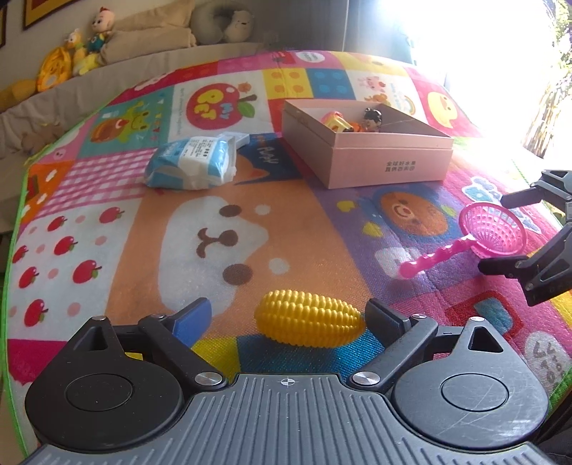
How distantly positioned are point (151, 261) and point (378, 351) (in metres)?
0.190

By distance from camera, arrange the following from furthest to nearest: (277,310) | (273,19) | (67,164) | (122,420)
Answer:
1. (273,19)
2. (67,164)
3. (277,310)
4. (122,420)

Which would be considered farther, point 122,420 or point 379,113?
point 379,113

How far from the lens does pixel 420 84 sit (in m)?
0.582

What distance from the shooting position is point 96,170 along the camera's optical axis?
360 mm

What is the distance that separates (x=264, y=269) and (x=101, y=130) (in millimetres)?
509

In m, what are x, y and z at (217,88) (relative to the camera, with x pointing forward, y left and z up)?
(0.492, 0.145, 0.311)

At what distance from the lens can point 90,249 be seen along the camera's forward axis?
0.212 metres

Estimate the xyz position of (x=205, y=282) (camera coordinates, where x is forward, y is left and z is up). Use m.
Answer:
(0.192, 0.061, -0.035)

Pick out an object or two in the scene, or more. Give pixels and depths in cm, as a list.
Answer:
- yellow toy corn (309,318): 12.6 cm
- pink box (365,147): 27.8 cm
- colourful play mat (232,233): 23.9 cm

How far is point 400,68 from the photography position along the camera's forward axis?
0.587 m

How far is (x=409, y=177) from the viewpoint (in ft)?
1.057

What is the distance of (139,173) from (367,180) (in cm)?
31.1

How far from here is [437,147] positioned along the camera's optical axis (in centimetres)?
30.6

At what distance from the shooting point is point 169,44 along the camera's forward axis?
88.9 centimetres

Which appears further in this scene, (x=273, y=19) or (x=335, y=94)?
(x=273, y=19)

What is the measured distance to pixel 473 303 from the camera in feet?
0.576

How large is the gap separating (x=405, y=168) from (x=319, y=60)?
42.1cm
